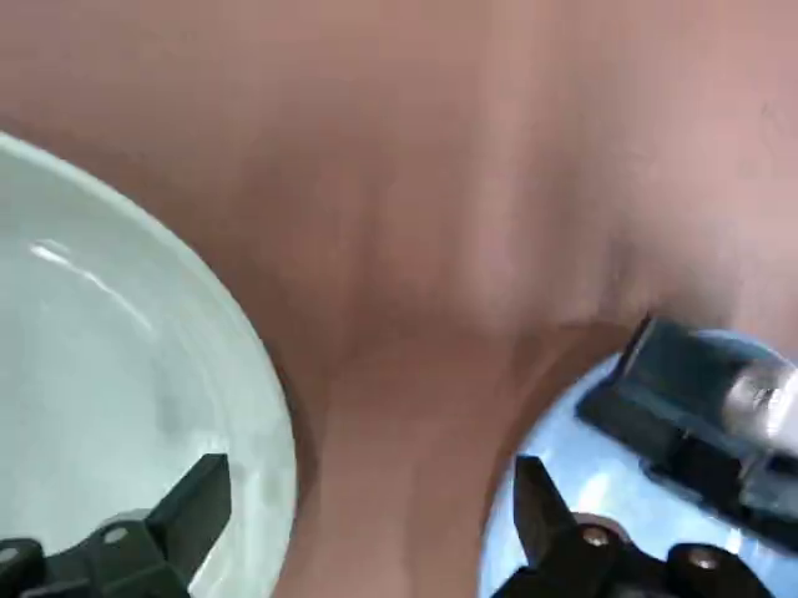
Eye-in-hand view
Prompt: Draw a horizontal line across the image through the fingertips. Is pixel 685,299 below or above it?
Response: Pixel 685,299 appears above the fingertips in the image.

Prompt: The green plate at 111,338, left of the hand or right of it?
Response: The answer is left.

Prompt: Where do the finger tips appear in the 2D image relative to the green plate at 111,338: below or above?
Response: The finger tips appear below the green plate at 111,338 in the 2D image.

